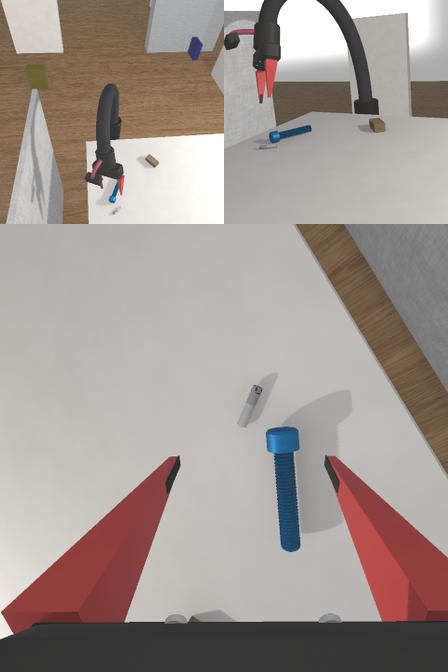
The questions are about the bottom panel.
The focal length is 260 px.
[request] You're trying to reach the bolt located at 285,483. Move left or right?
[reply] right
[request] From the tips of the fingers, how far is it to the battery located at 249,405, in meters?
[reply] 0.114 m
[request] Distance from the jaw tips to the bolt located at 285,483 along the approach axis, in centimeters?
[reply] 7.2 cm
